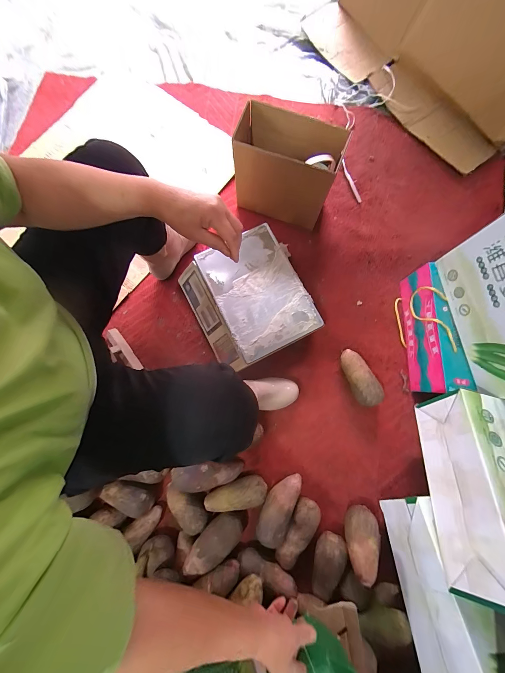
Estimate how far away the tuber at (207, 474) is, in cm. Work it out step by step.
Opposite edges: (170, 482), (243, 468)
Real span ≈ 19.2 cm
Span in pixels = √((243 - 170)² + (482 - 468)²) = 74 px
Focal length ≈ 250 px
Distance from the camera = focal length · real span / span in pixels = 250 · 19.2 / 74 = 64.9 cm
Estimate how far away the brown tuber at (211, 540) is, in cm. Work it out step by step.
Opposite edges: (242, 512), (190, 577)
Real span ≈ 20.2 cm
Span in pixels = √((242 - 190)² + (577 - 512)²) = 83 px
Distance from the camera = focal length · real span / span in pixels = 250 · 20.2 / 83 = 60.8 cm
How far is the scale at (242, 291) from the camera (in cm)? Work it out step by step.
Opposite edges: (209, 249), (263, 359)
Real span ≈ 35.0 cm
Span in pixels = √((263 - 209)² + (359 - 249)²) = 123 px
Distance from the camera = focal length · real span / span in pixels = 250 · 35.0 / 123 = 71.1 cm
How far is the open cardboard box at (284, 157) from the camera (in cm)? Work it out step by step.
Opposite edges: (231, 140), (337, 174)
Real span ≈ 31.1 cm
Span in pixels = √((337 - 231)² + (174 - 140)²) = 111 px
Distance from the camera = focal length · real span / span in pixels = 250 · 31.1 / 111 = 70.0 cm
